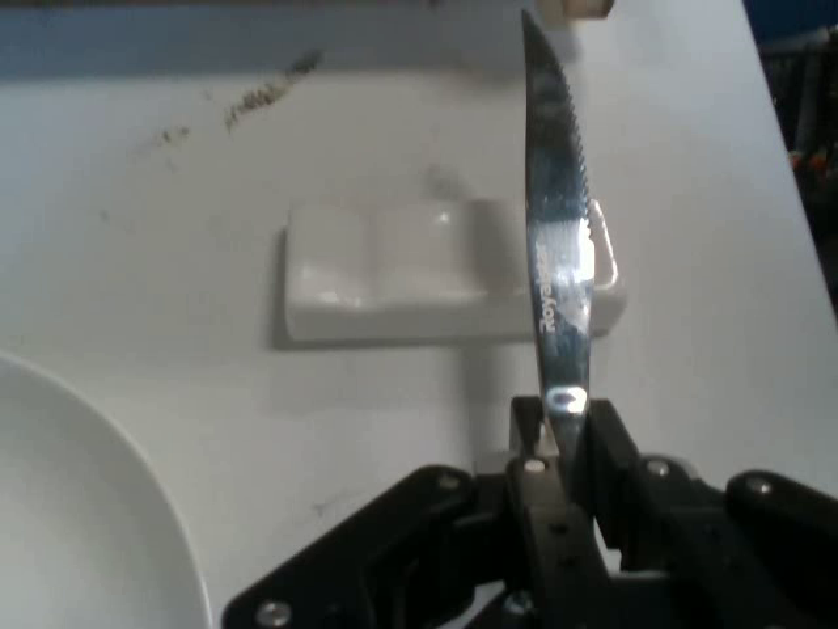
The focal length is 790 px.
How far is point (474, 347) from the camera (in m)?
0.246
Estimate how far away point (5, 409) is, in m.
0.206
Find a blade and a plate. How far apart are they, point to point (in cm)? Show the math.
Blade: pixel (555, 222), depth ≈ 18.4 cm
Plate: pixel (92, 511), depth ≈ 20.1 cm
Offset across the image ≈ 13.4 cm
Depth offset = 20.1 − 18.4 = 1.7 cm
Straight-line distance = √(offset across the image² + depth offset²) = √(13.4² + 1.7²) = 13.5 cm
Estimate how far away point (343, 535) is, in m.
0.121
